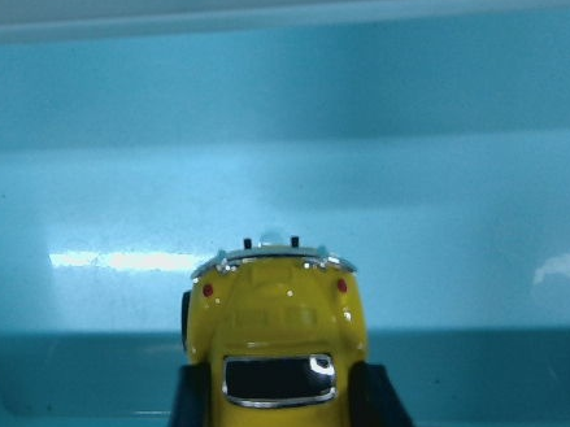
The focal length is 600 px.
estimated depth of the point at 420,168	9.6 inches
viewer distance to the point at 448,217	10.0 inches
further back: the point at 221,377 or the point at 131,348	The point at 131,348
est. distance the point at 131,348 to the point at 325,412	6.5 inches
